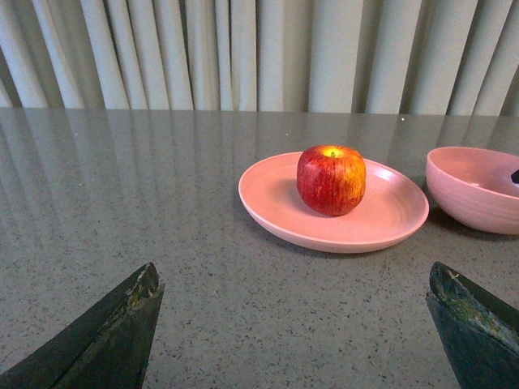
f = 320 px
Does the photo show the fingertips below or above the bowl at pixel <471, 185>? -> The fingertips appear below the bowl at pixel <471, 185> in the photo.
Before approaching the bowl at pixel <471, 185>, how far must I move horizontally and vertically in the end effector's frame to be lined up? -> Aligning the claw with the bowl at pixel <471, 185> in gripper coordinates takes 18.3 cm to the right and 6.5 cm down.
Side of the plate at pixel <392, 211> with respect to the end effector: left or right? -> Looks like right.
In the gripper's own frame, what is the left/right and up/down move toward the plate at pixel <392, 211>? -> It's 13.5 cm to the right and 11.6 cm down.
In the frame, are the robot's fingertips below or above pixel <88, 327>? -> The robot's fingertips appear above pixel <88, 327> in the frame.
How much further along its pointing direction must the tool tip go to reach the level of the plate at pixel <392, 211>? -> Estimated 21.8 cm.
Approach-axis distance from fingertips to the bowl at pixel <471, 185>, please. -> 17.9 cm.
